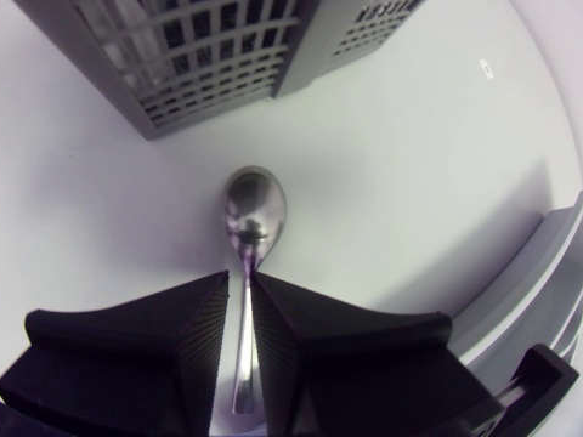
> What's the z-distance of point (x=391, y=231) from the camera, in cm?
Depth: 14.1cm.
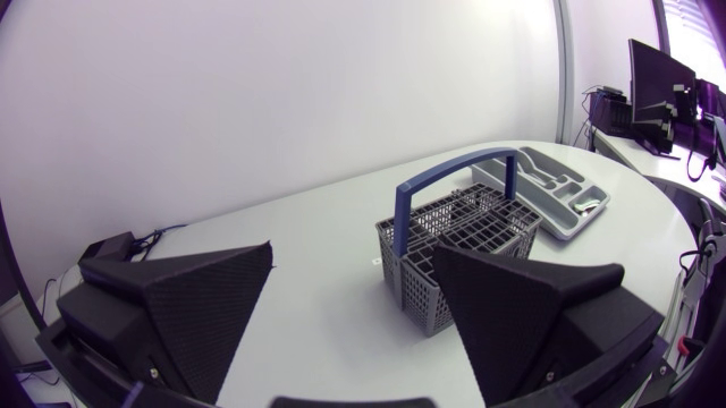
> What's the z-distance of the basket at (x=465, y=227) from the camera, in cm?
Depth: 32.4cm.
